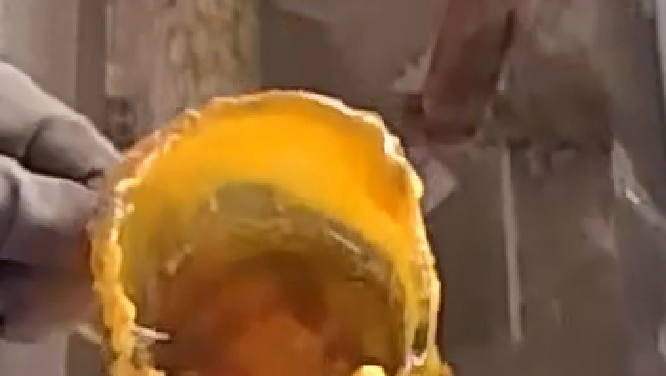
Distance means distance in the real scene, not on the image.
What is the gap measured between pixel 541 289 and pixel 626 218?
16.7 centimetres

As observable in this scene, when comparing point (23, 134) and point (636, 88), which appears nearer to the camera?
point (23, 134)

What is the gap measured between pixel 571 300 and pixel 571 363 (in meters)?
0.060

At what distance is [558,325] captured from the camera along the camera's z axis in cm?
125.3

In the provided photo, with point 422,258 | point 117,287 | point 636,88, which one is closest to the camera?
point 117,287

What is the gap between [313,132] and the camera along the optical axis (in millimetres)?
328

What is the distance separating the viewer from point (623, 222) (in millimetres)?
1372

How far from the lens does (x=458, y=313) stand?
1202 mm

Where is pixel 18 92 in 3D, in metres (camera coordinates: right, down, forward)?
(-0.085, -0.026, 0.352)

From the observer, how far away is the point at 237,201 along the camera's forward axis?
1.216ft

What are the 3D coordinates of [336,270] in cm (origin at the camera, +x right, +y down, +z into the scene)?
(0.1, 2.4, 38.9)

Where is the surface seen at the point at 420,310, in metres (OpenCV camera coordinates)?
(0.023, 0.032, 0.347)

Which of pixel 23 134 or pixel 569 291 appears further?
pixel 569 291

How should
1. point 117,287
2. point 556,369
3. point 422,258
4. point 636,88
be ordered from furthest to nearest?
1. point 636,88
2. point 556,369
3. point 422,258
4. point 117,287

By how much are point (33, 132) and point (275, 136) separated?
0.216 feet

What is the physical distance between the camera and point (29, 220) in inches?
12.56

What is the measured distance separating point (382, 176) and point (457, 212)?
902 millimetres

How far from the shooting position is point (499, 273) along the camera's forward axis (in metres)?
1.199

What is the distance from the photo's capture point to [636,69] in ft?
5.307

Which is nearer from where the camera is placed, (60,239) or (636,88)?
(60,239)

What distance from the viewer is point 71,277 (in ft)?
1.073

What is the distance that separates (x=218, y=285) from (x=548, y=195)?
0.898 metres

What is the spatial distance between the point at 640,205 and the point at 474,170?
9.68 inches
